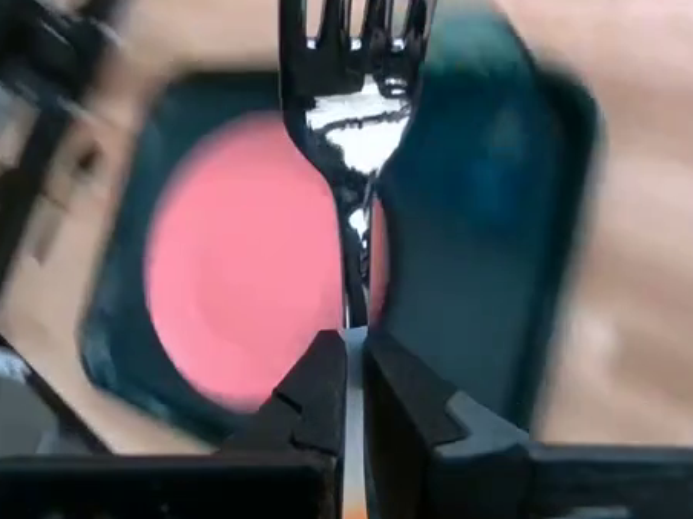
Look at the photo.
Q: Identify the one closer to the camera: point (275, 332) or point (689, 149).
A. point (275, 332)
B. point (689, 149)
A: B.
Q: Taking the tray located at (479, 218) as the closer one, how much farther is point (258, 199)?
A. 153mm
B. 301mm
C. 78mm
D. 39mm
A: C.
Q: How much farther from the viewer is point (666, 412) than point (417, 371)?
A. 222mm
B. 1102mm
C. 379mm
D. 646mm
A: A.
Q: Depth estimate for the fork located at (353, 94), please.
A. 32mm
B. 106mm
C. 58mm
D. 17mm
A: B.
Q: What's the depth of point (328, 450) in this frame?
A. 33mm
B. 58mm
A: B.
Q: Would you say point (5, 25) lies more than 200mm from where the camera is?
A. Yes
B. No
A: A.
